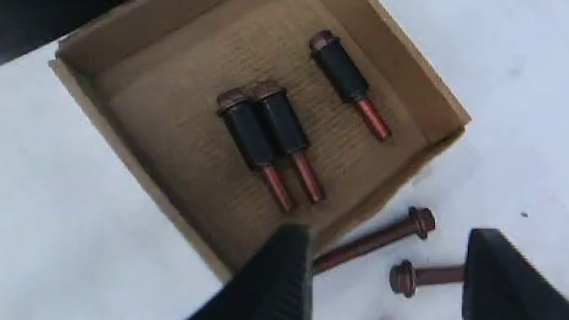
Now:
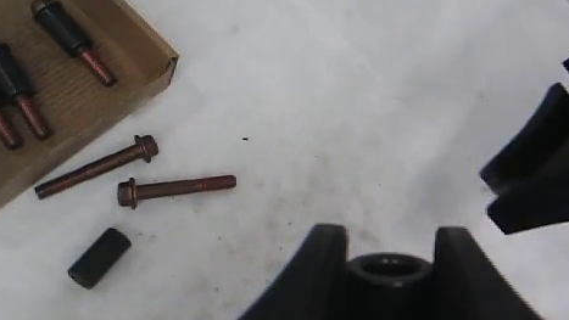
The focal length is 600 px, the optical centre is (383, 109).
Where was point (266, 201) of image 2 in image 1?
hidden
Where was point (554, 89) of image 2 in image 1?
out of view
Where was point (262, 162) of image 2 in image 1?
[542, 246]
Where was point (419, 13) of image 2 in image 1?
out of view
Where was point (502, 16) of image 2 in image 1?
out of view
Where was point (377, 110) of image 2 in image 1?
out of view
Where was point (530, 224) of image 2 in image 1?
out of view
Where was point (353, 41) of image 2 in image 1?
out of view
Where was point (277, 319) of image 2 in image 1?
on the gripper
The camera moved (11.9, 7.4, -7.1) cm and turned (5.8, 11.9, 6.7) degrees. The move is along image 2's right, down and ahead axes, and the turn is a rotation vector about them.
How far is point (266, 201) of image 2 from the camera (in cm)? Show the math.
Match in image 1: hidden, so can't triangulate
Estimated depth ≈ 42.6 cm
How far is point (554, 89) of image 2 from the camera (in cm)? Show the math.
Match in image 1: out of view, so can't triangulate
Estimated depth ≈ 33.8 cm
